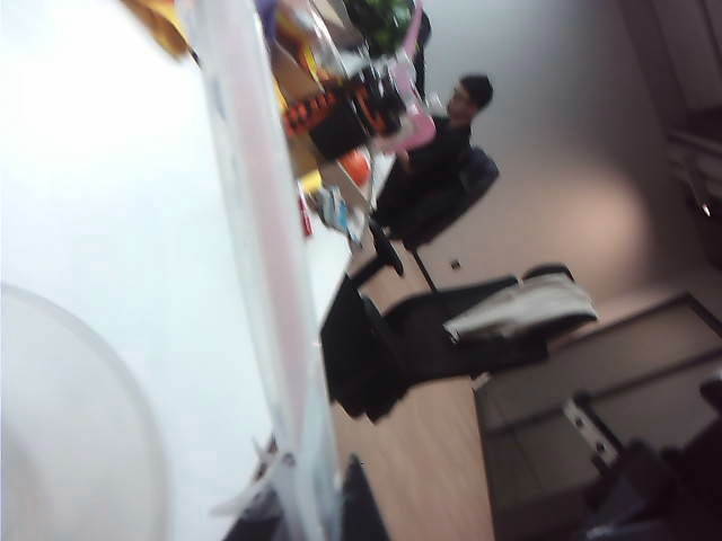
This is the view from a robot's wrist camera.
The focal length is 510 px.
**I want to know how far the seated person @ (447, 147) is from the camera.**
2.89 metres or so.

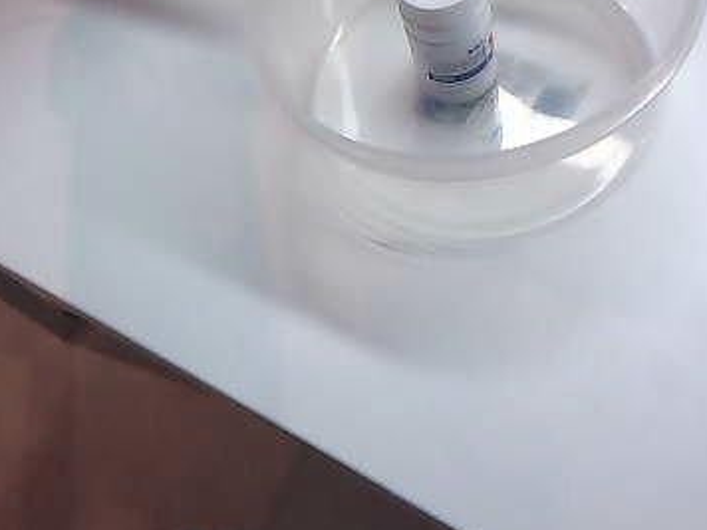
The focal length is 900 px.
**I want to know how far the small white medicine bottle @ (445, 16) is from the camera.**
0.32 metres or so.

